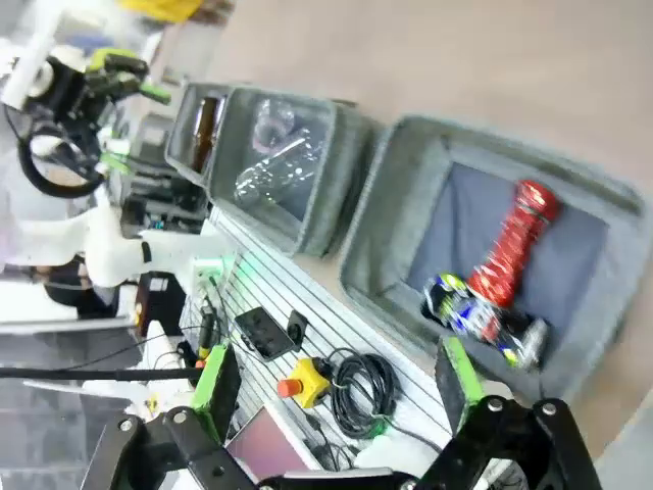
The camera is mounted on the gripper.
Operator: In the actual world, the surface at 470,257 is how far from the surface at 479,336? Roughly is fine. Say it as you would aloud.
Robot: Ten centimetres
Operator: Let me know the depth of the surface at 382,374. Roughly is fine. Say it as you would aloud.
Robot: Sixty-three centimetres
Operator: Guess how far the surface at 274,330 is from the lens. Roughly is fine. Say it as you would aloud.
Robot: Seventy-six centimetres
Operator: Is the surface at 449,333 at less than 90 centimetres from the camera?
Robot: Yes
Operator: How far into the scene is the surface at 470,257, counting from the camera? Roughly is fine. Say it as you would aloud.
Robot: Forty centimetres
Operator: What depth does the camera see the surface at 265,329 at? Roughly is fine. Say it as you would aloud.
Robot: Seventy-six centimetres
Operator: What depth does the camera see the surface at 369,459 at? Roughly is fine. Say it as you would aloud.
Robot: Fifty-one centimetres
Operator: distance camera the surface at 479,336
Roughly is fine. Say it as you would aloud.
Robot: Thirty-four centimetres
